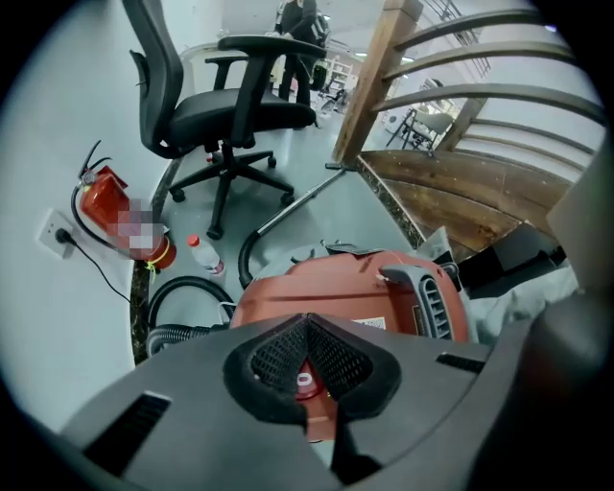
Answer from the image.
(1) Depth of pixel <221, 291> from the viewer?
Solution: approximately 494 mm
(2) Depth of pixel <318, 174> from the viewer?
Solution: approximately 1000 mm
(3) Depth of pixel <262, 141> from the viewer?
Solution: approximately 1150 mm
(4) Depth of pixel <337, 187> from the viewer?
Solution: approximately 944 mm
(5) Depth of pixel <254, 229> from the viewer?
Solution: approximately 680 mm
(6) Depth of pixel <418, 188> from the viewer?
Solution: approximately 683 mm
